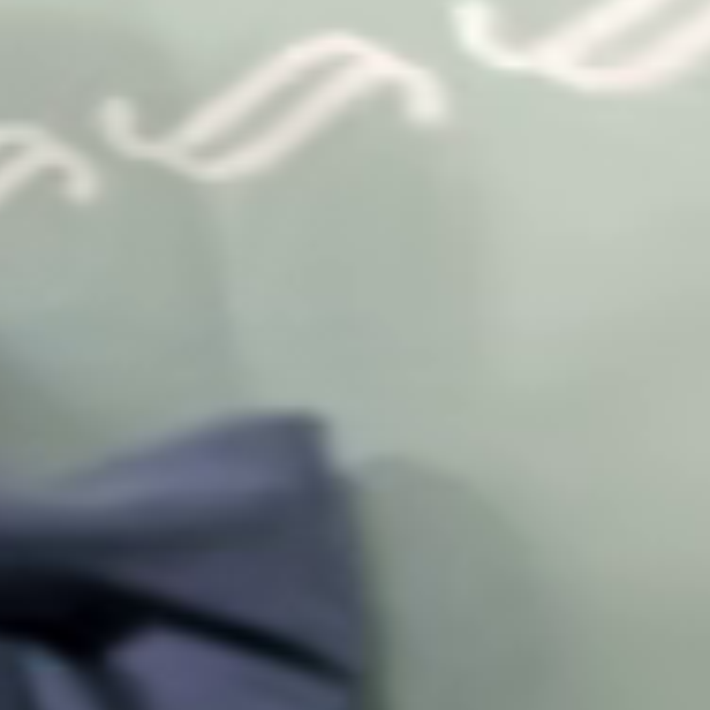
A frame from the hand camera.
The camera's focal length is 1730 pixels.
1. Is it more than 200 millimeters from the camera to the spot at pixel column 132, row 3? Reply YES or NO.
NO
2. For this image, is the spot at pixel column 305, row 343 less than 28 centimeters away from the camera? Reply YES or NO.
YES
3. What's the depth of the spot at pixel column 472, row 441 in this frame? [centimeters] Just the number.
14.7
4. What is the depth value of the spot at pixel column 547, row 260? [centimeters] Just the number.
14.0
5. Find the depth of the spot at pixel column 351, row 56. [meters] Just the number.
0.147
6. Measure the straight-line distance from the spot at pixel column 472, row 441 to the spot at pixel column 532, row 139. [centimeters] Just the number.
2.5
